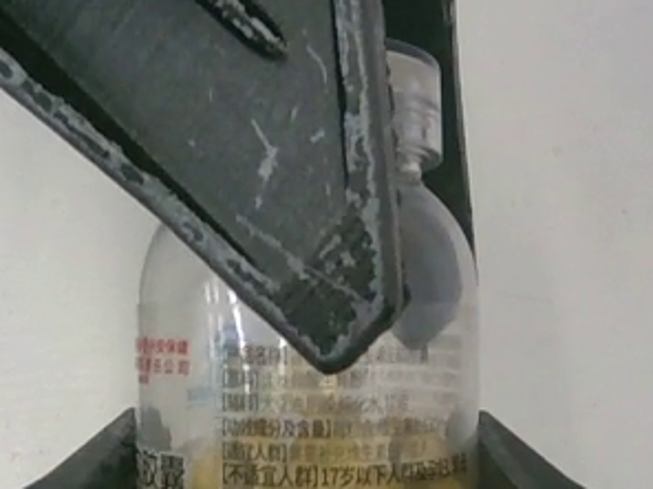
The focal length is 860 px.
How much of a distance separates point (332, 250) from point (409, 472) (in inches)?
1.27

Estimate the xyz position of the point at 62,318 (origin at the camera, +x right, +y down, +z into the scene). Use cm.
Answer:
(-10.5, 3.0, 34.0)

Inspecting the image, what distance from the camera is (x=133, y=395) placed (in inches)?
12.83

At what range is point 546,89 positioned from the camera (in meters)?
0.413

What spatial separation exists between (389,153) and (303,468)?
40 millimetres

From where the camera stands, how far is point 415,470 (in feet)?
0.355

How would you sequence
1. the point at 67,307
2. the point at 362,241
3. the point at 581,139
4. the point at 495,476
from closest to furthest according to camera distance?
the point at 362,241, the point at 495,476, the point at 67,307, the point at 581,139

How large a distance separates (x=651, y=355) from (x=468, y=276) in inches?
9.77

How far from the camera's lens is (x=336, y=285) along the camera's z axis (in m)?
0.096

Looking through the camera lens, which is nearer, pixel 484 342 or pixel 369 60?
pixel 369 60

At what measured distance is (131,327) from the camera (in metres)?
0.340

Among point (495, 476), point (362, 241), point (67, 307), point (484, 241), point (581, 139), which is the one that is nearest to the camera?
point (362, 241)

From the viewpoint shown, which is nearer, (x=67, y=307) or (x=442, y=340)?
(x=442, y=340)

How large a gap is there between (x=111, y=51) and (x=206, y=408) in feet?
0.149

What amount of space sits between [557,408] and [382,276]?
10.30 inches

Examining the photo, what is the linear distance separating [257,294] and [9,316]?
268 mm

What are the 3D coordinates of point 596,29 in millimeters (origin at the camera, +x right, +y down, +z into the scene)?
(133, -105, 435)

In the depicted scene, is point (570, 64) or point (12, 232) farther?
point (570, 64)

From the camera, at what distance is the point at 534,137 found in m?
0.399

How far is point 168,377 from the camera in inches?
4.48

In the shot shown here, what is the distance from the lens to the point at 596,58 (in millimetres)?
425

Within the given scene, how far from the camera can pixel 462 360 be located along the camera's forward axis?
11.8 centimetres

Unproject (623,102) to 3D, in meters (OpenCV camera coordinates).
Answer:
(0.140, -0.066, 0.413)
